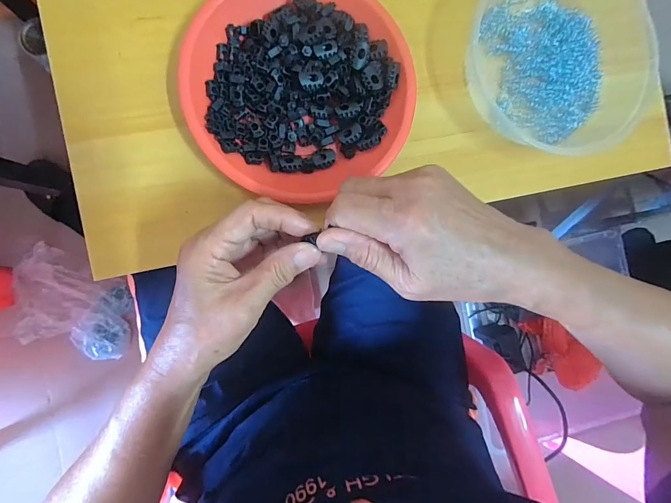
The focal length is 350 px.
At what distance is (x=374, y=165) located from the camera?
30.9cm

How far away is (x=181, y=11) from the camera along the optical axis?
29.1 centimetres

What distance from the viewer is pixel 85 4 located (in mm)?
272

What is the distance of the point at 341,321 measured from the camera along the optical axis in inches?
18.45

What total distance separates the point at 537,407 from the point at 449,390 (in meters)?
0.342

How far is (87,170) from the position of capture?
279mm

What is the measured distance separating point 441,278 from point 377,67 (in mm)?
204

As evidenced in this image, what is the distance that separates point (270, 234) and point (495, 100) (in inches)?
10.42

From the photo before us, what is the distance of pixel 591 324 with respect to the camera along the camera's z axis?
22.8 centimetres

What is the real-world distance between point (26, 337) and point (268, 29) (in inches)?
28.17

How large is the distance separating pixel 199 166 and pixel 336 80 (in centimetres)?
14.1

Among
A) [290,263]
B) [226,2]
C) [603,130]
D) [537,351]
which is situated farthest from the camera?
[537,351]

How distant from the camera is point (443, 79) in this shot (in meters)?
0.341

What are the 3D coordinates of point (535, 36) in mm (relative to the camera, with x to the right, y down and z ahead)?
(198, -215, 346)

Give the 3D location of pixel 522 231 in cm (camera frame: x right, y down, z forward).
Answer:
(11.4, -1.3, 22.1)

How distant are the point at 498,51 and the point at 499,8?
4.2 centimetres

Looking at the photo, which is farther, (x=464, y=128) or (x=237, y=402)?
(x=237, y=402)

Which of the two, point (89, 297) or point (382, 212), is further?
point (89, 297)

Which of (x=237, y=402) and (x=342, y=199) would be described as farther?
(x=237, y=402)

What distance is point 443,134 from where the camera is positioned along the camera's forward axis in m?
0.350

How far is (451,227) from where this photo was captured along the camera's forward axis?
7.89 inches

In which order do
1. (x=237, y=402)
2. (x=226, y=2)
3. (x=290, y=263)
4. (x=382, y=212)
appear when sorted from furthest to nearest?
(x=237, y=402)
(x=226, y=2)
(x=290, y=263)
(x=382, y=212)

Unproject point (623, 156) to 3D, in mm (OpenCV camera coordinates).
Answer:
(315, -106, 395)
